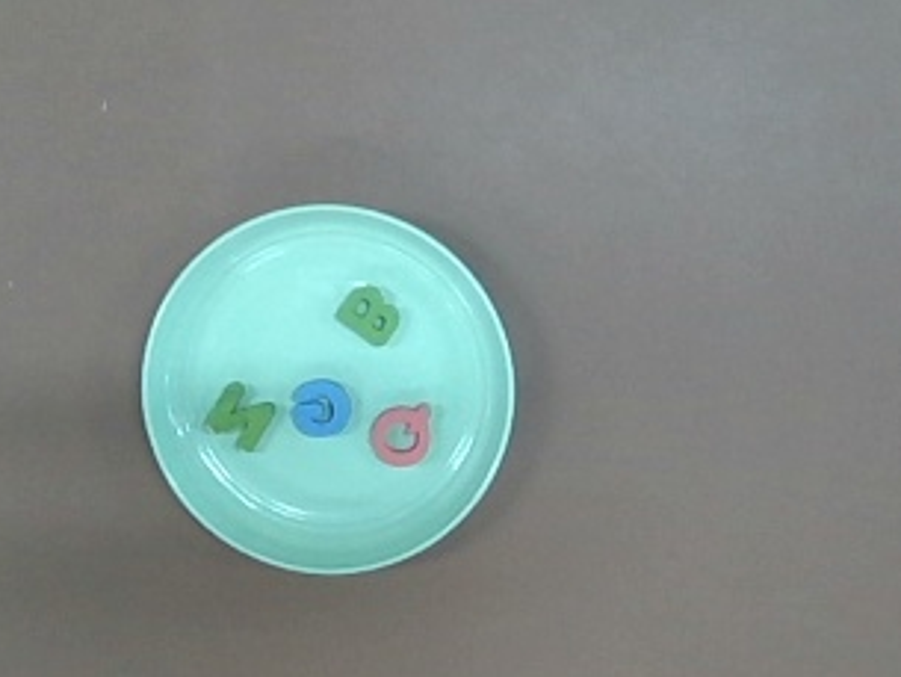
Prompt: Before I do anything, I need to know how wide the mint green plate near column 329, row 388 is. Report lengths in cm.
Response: Approximately 19.6 centimetres.

